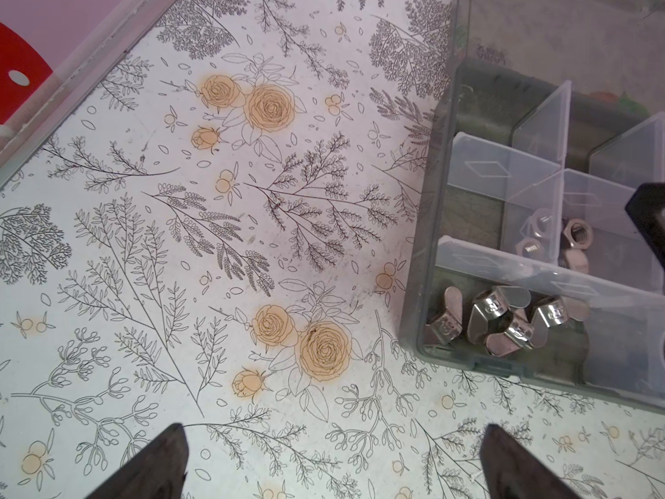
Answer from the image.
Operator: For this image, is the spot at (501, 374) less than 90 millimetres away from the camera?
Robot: No
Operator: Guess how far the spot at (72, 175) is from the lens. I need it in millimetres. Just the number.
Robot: 220
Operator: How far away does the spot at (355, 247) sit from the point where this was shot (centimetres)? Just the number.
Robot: 22.8
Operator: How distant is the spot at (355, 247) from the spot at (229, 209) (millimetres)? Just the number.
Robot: 97
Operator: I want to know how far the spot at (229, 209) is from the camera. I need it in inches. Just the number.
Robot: 8.9
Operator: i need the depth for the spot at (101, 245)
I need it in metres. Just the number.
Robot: 0.211
